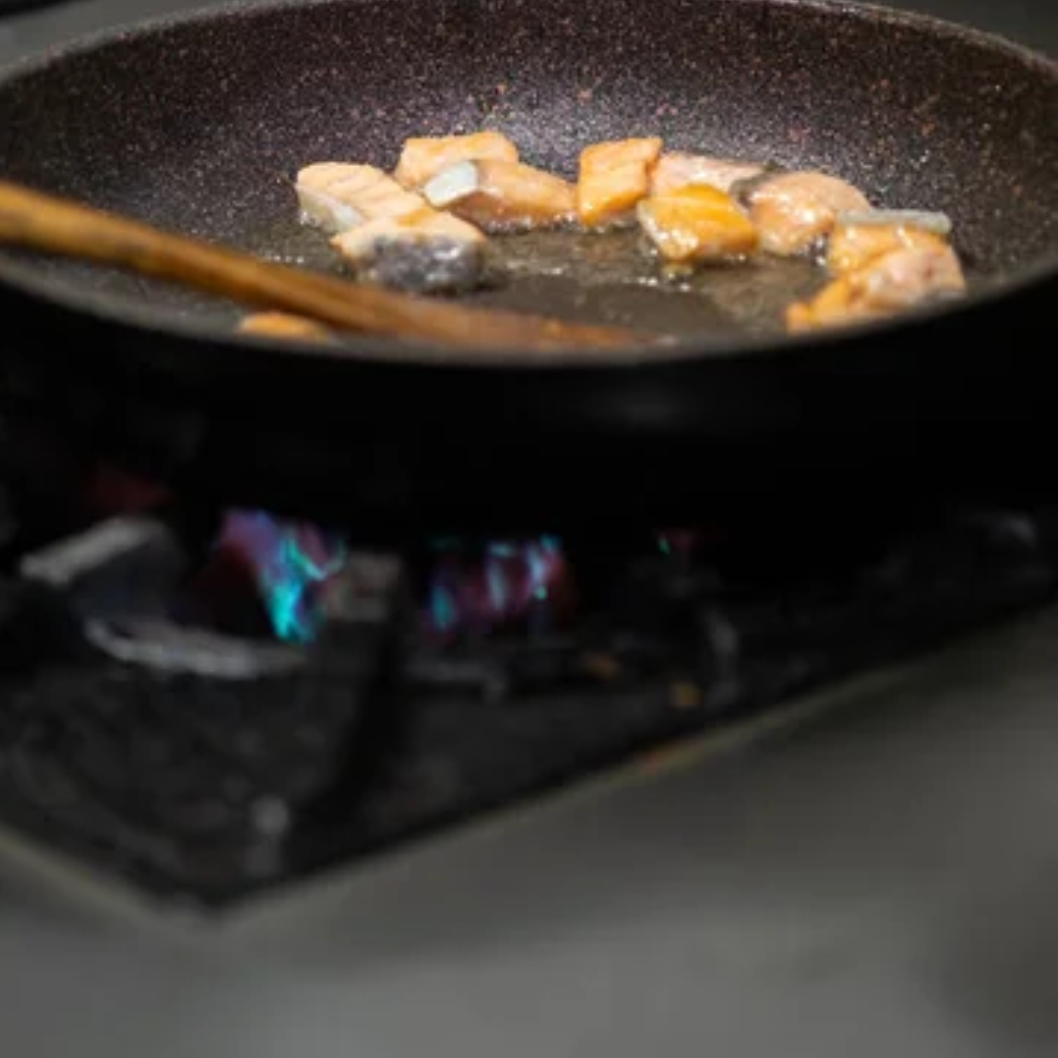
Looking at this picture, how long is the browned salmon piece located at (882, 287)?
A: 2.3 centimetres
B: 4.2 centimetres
B
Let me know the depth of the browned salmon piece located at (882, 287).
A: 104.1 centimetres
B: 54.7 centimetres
A
